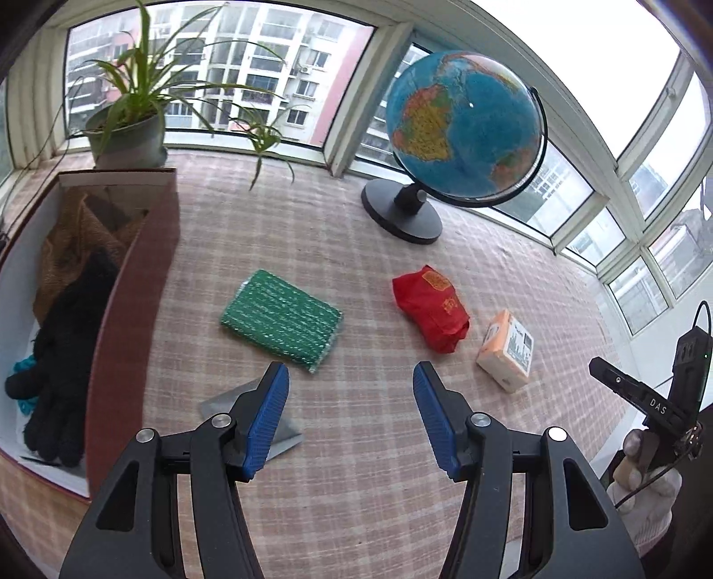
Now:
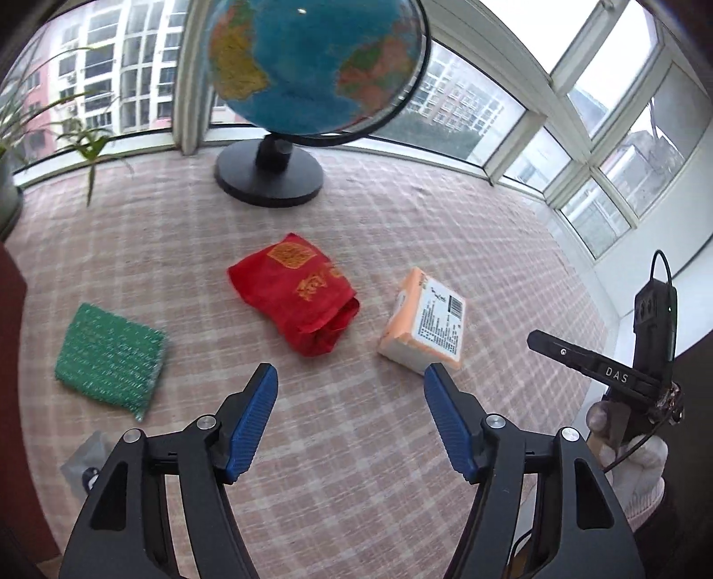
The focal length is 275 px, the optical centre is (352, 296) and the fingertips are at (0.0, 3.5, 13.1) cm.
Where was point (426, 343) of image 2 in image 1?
[511, 359]
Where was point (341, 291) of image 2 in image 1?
[464, 313]
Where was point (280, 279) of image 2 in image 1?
[429, 295]
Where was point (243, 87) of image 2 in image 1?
[430, 153]
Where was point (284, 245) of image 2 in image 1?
[430, 272]
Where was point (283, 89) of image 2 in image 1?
[457, 165]
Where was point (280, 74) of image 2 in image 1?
[461, 155]
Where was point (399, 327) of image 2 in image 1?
[495, 345]
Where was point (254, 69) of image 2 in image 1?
[443, 144]
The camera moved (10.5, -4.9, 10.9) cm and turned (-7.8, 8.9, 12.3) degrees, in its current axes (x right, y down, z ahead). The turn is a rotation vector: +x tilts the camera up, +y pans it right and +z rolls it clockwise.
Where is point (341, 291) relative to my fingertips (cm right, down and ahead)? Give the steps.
Same point in image 1: (464, 313)
Lens distortion: too large to triangulate
Depth by eye ≈ 26.9 cm
Right of the camera = (x - centre x) * depth / focal length = (341 - 352) * 26.9 / 275 = -1.1 cm
Down from the camera = (y - centre y) * depth / focal length = (291 - 296) * 26.9 / 275 = -0.5 cm
From the fingertips = (right, down, depth) - fingertips = (-1.1, -0.5, 26.9) - (0.0, 3.5, 13.1) = (-1.1, -4.0, 13.8) cm
Would closing now pinch that exact spot? no
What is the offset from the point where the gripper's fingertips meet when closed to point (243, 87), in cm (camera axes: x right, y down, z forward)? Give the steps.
Same point in image 1: (430, 153)
Lens distortion: too large to triangulate
Depth by eye ≈ 18.1 cm
Right of the camera ≈ -9.8 cm
Down from the camera ≈ -18.8 cm
From the fingertips = (right, down, depth) - fingertips = (-9.8, -18.8, 18.1) - (0.0, 3.5, 13.1) = (-9.8, -22.3, 5.0) cm
Would closing now pinch that exact spot? no
